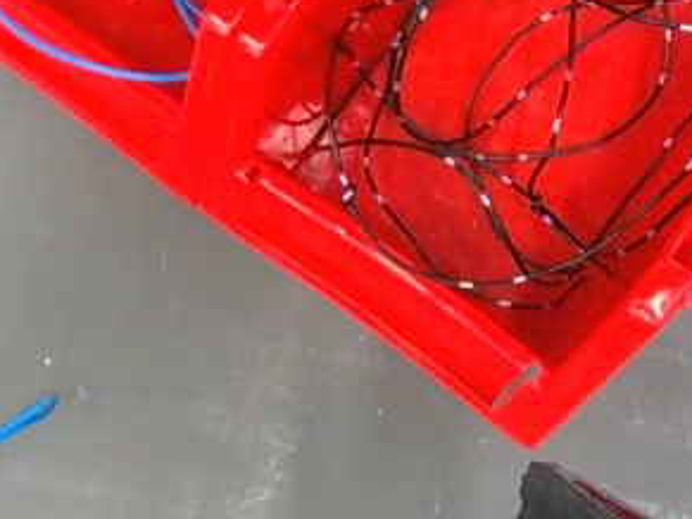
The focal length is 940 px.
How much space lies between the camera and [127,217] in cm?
31.6

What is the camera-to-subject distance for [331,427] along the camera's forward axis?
0.972 feet

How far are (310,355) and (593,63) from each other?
0.125m

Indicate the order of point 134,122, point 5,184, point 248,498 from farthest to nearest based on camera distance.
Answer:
point 5,184, point 248,498, point 134,122

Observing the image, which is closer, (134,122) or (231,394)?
(134,122)

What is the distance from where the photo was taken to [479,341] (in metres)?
0.248

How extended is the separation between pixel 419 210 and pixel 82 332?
0.394 ft

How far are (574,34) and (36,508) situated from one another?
0.760 feet

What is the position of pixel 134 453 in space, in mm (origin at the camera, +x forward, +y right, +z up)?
(303, -71, -65)

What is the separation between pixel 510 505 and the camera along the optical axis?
0.286 metres

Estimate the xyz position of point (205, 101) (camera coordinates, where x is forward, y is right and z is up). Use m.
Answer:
(0.251, -0.038, 0.042)

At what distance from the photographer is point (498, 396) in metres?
0.251

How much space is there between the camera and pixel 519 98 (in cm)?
29.7

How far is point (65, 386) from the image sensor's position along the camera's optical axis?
12.20 inches

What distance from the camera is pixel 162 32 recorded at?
0.316 m

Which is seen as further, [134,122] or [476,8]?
[476,8]

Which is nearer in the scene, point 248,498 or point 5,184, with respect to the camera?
point 248,498

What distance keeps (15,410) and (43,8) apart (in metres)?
0.133

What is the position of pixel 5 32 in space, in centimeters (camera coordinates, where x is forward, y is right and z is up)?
(28.5, -10.4, 6.9)

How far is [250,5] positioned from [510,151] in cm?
10.1

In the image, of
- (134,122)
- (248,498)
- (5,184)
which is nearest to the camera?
(134,122)

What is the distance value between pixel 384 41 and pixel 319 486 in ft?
0.461

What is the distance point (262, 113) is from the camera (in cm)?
25.4
